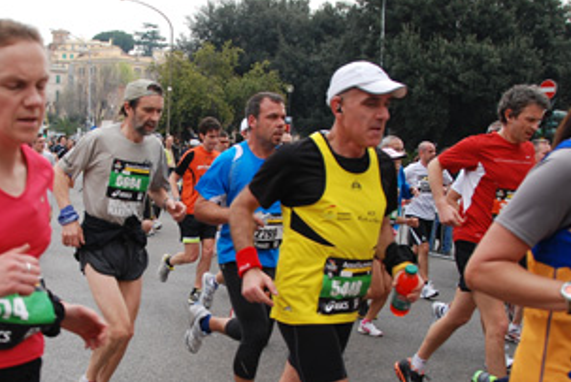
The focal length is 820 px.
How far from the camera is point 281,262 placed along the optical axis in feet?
12.2

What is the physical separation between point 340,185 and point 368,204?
16 centimetres

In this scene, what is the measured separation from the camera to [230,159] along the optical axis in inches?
235

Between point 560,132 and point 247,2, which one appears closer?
point 560,132

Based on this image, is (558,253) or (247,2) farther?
(247,2)

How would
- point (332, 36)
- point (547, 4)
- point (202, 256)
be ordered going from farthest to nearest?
point (332, 36) → point (547, 4) → point (202, 256)

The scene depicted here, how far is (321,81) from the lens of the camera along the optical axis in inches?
1762

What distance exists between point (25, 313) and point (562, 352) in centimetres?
154

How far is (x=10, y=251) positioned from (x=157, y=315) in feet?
22.5

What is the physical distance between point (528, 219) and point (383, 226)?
156 centimetres

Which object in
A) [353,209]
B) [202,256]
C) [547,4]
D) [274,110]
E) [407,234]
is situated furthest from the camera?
[547,4]

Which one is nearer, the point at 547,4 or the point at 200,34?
the point at 547,4

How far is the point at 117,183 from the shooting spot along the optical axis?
5.43 meters

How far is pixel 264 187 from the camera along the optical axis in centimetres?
368

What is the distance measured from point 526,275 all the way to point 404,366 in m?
3.78

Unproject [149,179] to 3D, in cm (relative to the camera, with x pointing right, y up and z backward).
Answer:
(-93, 8, -561)

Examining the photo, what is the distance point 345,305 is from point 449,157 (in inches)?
129

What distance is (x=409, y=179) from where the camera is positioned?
41.3ft

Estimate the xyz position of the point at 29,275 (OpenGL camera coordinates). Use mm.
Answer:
(-645, -212, -2011)

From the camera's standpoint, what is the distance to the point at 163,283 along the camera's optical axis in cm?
1091

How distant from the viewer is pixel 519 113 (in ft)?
20.4

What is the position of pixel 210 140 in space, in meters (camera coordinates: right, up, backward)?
(-1.05, 0.70, -11.44)

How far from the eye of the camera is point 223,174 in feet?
19.5
